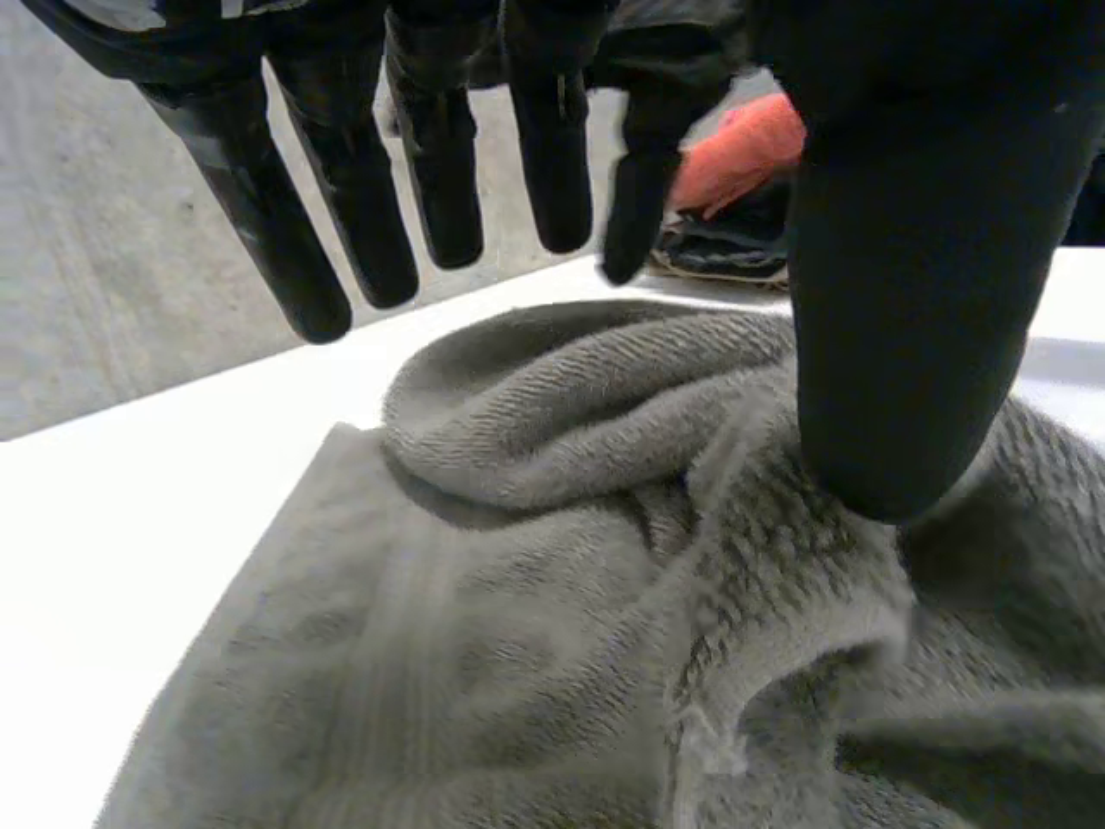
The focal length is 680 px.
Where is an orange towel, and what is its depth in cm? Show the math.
Location: (757, 142)
Endpoints: (716, 133), (751, 188)
Size in pixels = √((751 - 716)² + (188 - 133)²) = 65 px
Real size ≈ 5.4 cm
Depth = focal length · real size / size in pixels = 680 · 5.4 / 65 = 56.5 cm
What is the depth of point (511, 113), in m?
0.819
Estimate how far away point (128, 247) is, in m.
0.581
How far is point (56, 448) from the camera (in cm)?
51.0
